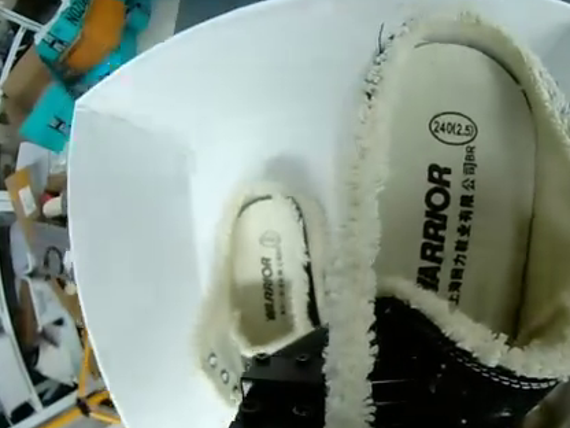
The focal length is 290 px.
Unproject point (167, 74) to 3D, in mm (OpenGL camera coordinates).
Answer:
(-71, 79, -144)

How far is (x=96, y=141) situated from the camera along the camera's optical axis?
0.17 m

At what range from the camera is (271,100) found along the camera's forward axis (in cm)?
20.0

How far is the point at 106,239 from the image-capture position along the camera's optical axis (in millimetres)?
170

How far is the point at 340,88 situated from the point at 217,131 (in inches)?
4.50

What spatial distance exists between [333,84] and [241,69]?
2.55 inches

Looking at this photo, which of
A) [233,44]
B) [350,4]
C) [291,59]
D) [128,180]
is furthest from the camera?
[128,180]

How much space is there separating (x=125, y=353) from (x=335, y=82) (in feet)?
0.76

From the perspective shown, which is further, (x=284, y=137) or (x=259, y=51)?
(x=284, y=137)

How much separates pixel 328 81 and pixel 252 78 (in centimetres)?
5.0

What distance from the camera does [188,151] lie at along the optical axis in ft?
0.90

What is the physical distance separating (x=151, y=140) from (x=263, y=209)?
116 millimetres

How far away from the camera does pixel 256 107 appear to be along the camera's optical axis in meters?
0.21

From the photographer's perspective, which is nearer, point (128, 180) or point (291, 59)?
point (291, 59)

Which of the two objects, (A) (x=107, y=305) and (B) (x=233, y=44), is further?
(A) (x=107, y=305)

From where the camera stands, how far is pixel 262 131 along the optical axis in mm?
249

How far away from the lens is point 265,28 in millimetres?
117

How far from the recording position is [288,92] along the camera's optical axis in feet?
0.62

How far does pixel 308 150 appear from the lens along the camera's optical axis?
0.24 meters

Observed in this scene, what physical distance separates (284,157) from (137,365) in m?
0.20

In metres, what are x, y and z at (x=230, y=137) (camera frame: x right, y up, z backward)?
(-0.051, 0.069, -0.258)

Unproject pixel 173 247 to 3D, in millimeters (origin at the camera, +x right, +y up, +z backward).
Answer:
(-102, -29, -248)

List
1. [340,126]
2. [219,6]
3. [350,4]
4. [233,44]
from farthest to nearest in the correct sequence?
[219,6], [340,126], [233,44], [350,4]
